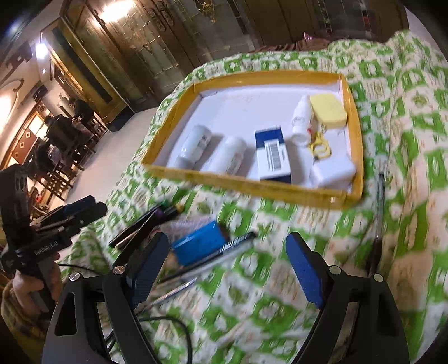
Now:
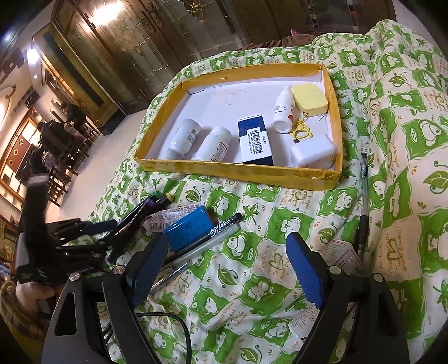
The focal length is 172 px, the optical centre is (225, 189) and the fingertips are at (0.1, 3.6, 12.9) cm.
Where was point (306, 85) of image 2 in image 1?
[325, 95]
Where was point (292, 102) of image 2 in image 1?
[311, 113]
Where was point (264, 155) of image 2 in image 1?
[283, 174]
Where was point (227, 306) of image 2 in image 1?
[237, 325]
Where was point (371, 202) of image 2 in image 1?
[385, 226]
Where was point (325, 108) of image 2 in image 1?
[344, 121]
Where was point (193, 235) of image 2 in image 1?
[203, 250]
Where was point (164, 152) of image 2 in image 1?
[173, 159]
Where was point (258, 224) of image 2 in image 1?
[272, 243]
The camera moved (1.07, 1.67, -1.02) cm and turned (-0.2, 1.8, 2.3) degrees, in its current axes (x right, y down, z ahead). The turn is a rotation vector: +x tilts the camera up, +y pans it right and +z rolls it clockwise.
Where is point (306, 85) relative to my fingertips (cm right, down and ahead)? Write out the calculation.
Match in image 1: (325, 95)
Lens distortion: too large to triangulate
Depth ≈ 22.0 cm
Right of the camera ≈ 13.3 cm
Down from the camera ≈ -17.0 cm
Offset = (right, down, depth) - fingertips = (13.3, -17.0, 22.0) - (0.1, 3.6, 12.9) = (13.2, -20.6, 9.1) cm
Would closing now pinch that exact spot? no
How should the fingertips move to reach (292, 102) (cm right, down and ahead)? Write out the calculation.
Match in image 1: (311, 113)
Lens distortion: too large to triangulate
Depth ≈ 21.2 cm
Right of the camera ≈ 9.7 cm
Down from the camera ≈ -12.5 cm
Offset = (right, down, depth) - fingertips = (9.7, -12.5, 21.2) - (0.1, 3.6, 12.9) = (9.6, -16.1, 8.3) cm
Would closing now pinch that exact spot? no
